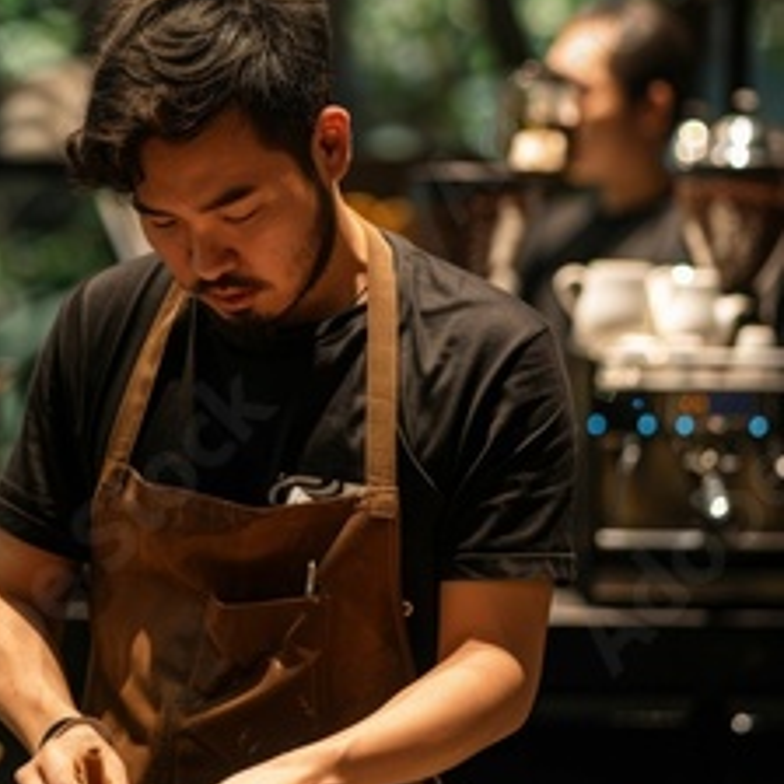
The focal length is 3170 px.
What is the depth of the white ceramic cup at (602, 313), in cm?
544.1
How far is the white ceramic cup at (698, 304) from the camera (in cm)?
539.8
